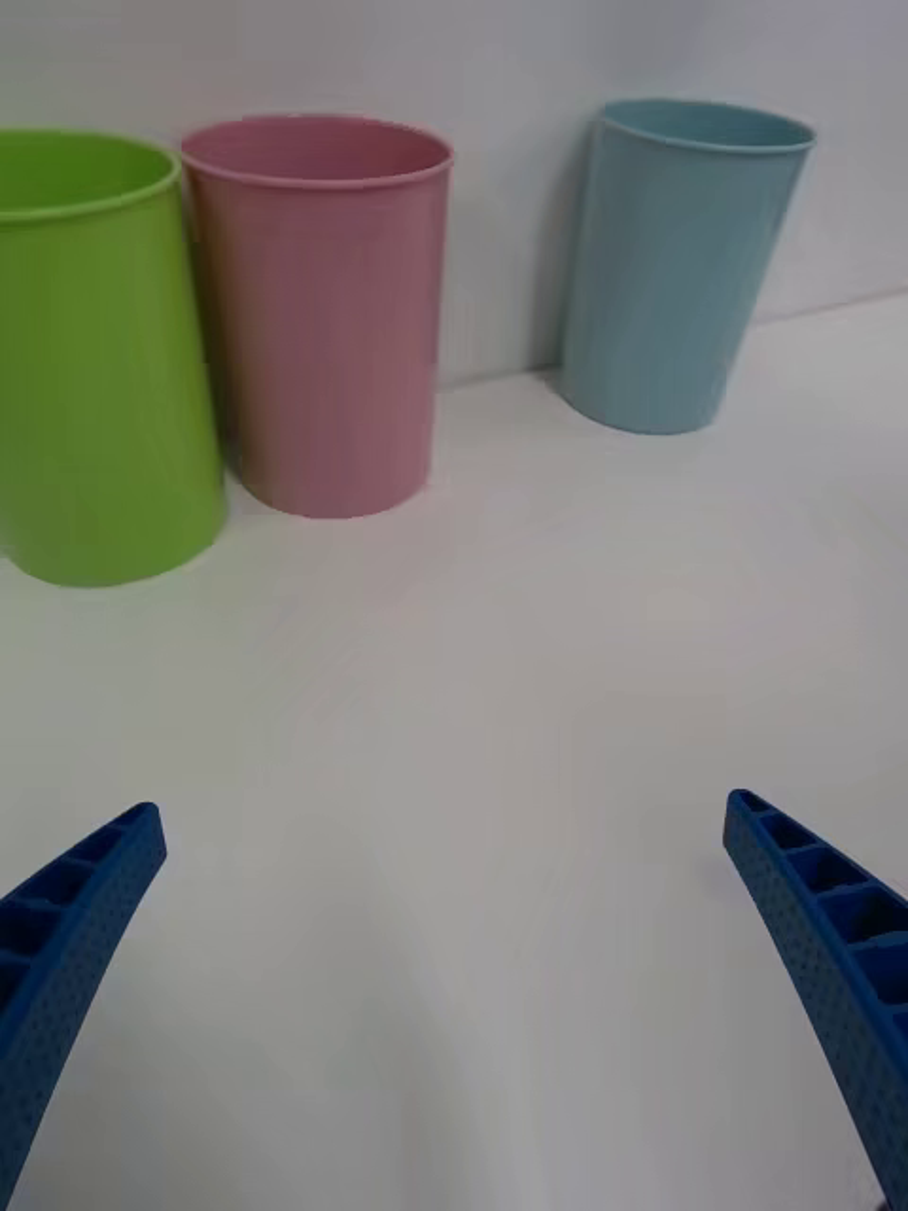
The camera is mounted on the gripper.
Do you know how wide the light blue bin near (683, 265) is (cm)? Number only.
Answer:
15.5
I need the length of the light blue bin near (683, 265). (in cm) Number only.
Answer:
27.1
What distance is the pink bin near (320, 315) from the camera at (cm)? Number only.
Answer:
43.6
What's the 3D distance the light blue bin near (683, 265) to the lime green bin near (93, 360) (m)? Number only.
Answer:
0.417
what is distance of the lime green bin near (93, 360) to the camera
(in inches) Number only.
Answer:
15.1
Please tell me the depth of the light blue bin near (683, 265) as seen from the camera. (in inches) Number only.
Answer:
21.7
